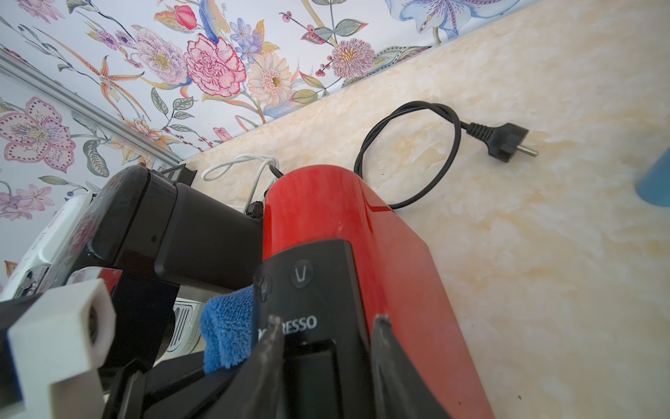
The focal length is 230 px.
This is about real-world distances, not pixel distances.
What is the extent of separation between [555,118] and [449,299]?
22.6cm

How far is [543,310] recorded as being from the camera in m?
0.208

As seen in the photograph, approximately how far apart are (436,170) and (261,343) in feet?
0.993

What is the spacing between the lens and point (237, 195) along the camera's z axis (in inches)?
21.44

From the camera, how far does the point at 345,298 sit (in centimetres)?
10.2

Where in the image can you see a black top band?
(318, 290)

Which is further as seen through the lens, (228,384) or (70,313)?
(228,384)

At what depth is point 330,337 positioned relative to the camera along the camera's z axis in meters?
0.094

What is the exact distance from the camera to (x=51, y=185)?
608 millimetres

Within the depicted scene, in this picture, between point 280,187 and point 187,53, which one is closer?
point 280,187

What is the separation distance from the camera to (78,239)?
19.9cm

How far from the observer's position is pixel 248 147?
608 millimetres

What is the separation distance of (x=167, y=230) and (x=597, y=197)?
0.411m

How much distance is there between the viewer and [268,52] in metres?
0.482

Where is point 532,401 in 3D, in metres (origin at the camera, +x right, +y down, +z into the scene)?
(0.166, 0.152, 0.190)

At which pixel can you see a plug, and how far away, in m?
(508, 144), 0.248 m

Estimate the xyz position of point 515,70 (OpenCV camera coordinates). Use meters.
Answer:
(0.254, -0.164, 0.315)

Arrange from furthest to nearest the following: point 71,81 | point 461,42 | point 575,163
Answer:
1. point 71,81
2. point 461,42
3. point 575,163

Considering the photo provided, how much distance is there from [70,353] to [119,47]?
66.8 cm
